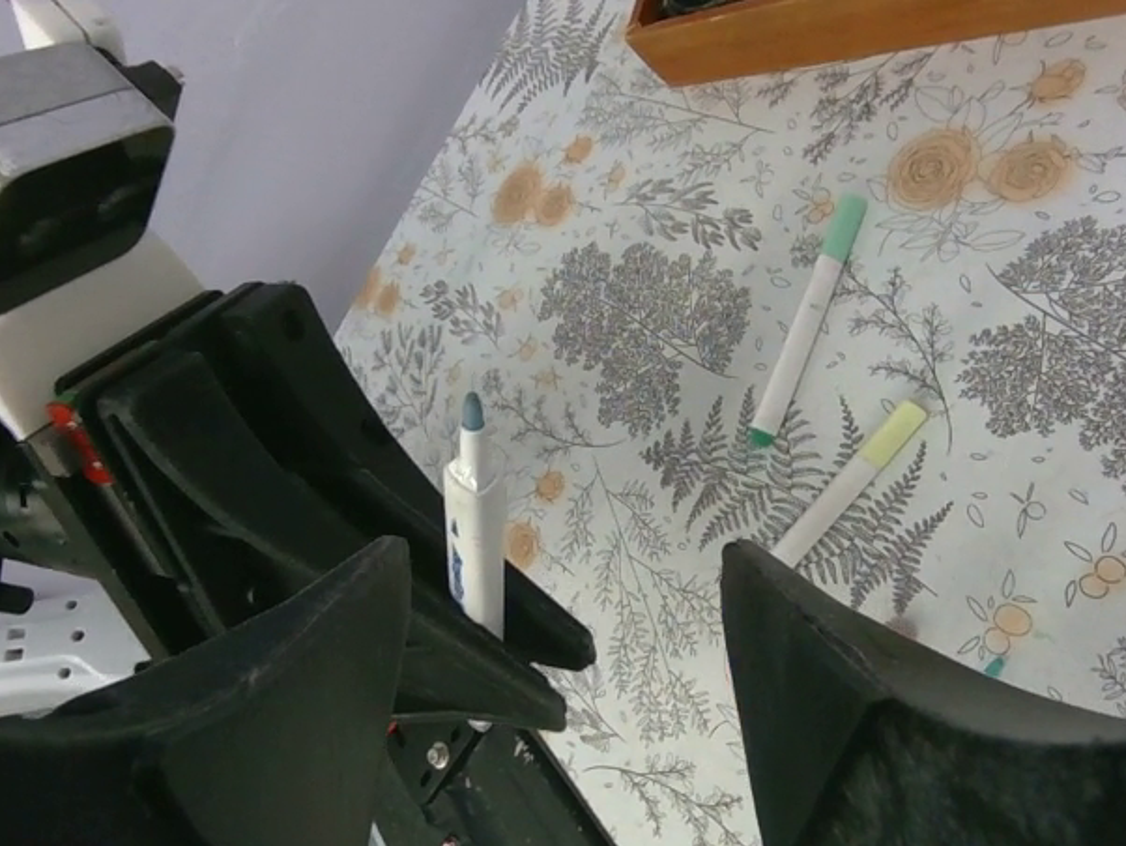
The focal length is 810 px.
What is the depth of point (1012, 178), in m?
0.335
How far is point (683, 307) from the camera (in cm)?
43.4
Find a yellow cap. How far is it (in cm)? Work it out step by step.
Location: (900, 429)
Edges: (868, 461), (919, 406)
Apparent size = √((919 - 868)² + (461 - 406)²) = 75 px
Physical size ≈ 3.0 cm
Depth = focal length · physical size / apparent size = 810 · 3.0 / 75 = 32.4 cm
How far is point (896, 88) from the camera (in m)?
0.380
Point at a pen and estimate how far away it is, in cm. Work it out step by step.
Location: (850, 210)
Edges: (757, 446), (856, 195)
Apparent size = √((856 - 757)² + (446 - 195)²) = 270 px
Physical size ≈ 12.5 cm
Depth = focal length · physical size / apparent size = 810 · 12.5 / 270 = 37.5 cm
